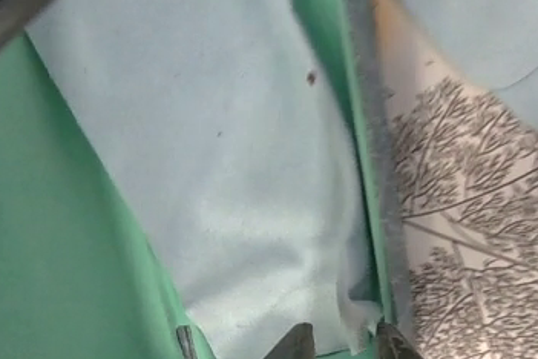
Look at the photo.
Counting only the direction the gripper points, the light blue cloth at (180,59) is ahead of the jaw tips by 5.9 cm.
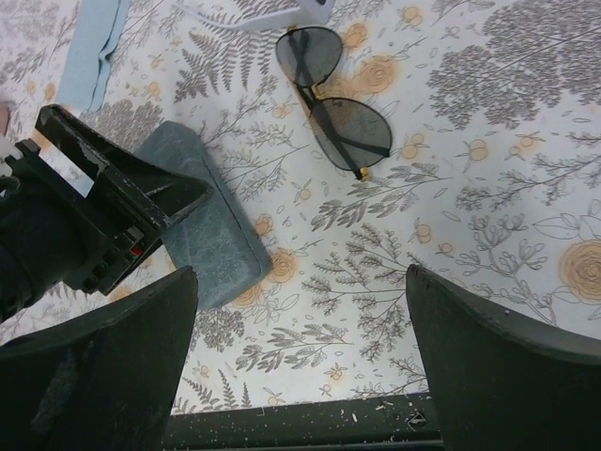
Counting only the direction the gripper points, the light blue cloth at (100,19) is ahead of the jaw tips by 36.3 cm.
